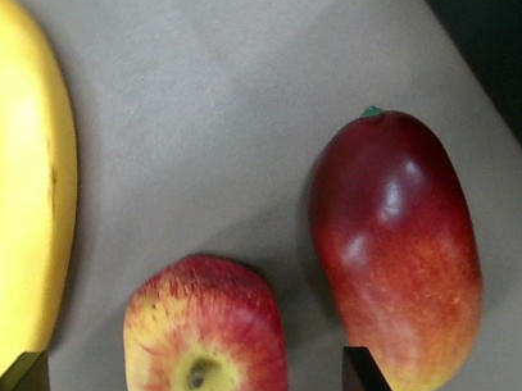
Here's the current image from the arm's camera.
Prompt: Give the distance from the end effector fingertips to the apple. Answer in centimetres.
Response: approximately 1.7 cm

